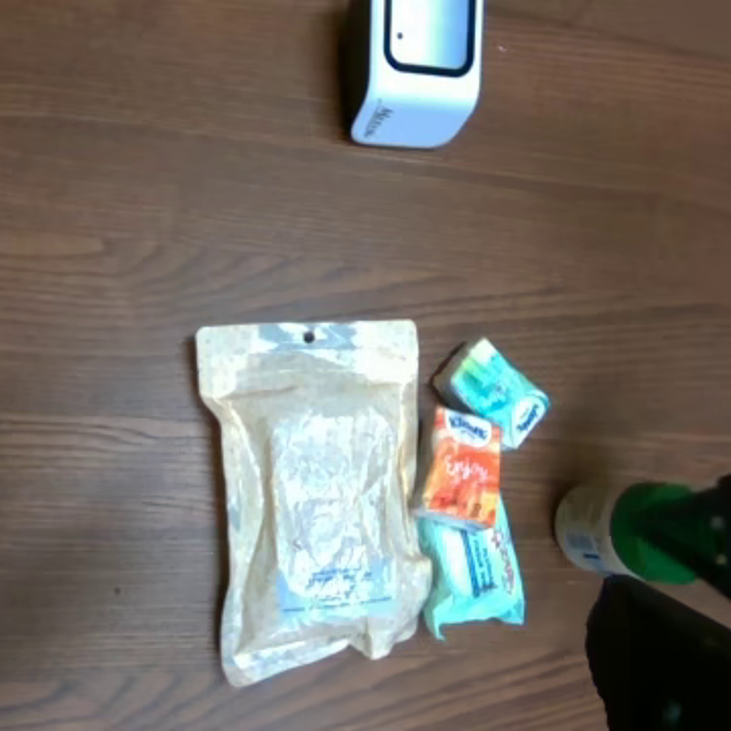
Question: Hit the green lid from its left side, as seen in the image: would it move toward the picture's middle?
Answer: No

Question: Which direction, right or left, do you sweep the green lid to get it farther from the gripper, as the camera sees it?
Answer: Right

